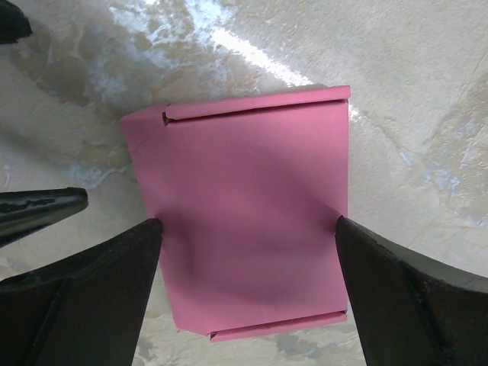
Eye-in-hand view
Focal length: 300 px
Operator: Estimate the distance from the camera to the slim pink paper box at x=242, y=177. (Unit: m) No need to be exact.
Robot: About 0.14 m
